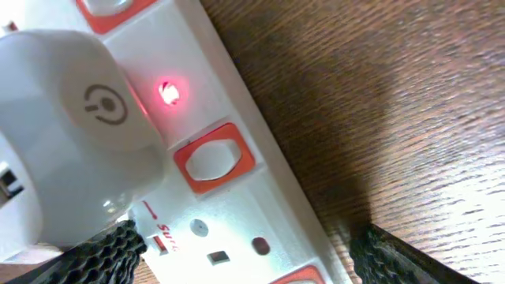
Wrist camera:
Looking at this frame, should the TCP go left to align with the white adapter at pixel <72, 118>? Answer: Yes
Tell me the end-effector-frame translation to the socket at pixel <237, 206>. Report lengths in inches. Reply in plain English. Answer: 0.1 inches left, 0.8 inches up and 0.3 inches back to reach the socket at pixel <237, 206>.
